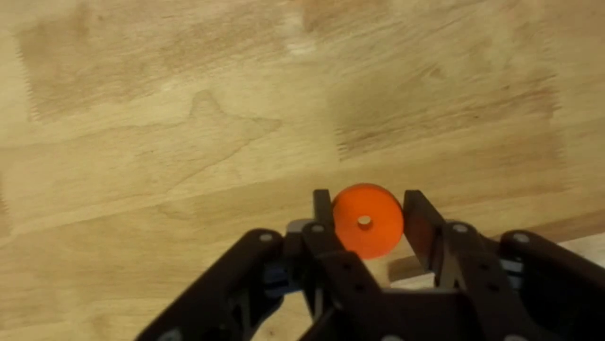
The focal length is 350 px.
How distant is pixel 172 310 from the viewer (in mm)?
86

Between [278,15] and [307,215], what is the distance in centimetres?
13.4

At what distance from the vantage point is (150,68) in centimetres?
24.5

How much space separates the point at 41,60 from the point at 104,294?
18.2 cm

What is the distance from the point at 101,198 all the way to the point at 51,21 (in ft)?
0.439

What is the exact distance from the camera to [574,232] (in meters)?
0.214

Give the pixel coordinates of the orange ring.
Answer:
(365, 244)

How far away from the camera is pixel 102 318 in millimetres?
273

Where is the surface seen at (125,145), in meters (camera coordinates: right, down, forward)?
(-0.131, -0.020, 0.253)

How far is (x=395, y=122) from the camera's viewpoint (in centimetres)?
22.3

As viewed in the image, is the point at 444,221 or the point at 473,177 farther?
the point at 473,177

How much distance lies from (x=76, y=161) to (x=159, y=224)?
7.9 centimetres

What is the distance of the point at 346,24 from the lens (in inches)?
8.71

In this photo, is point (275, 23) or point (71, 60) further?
point (71, 60)

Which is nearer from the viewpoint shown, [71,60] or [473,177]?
[473,177]

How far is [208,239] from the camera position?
25.1 centimetres

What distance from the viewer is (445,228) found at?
0.126 m

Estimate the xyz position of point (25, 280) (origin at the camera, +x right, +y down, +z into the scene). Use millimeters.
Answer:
(-225, 87, 281)
